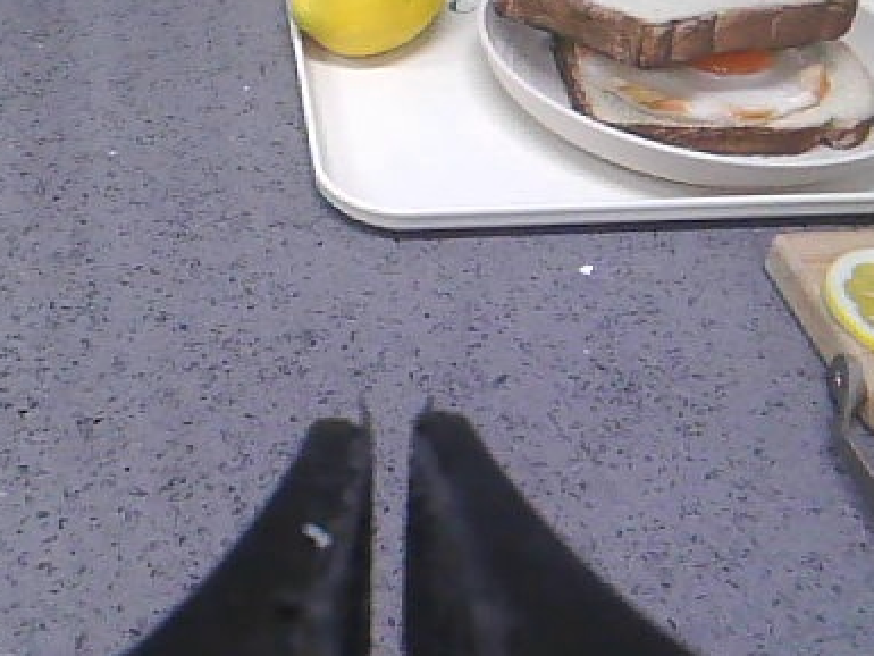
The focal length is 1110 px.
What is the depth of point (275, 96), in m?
0.490
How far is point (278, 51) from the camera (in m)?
0.522
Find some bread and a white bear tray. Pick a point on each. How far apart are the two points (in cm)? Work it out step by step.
Bread: at (664, 7), depth: about 44.5 cm
White bear tray: at (421, 144), depth: about 46.3 cm
Offset across the image: about 11.0 cm
Depth offset = 46.3 - 44.5 = 1.8 cm
Total distance = sqrt(offset across the image^2 + depth offset^2) = sqrt(11.0^2 + 1.8^2) = 11.1 cm
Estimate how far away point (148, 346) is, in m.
0.362
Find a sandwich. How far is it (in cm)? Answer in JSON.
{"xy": [684, 51], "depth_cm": 43.4}
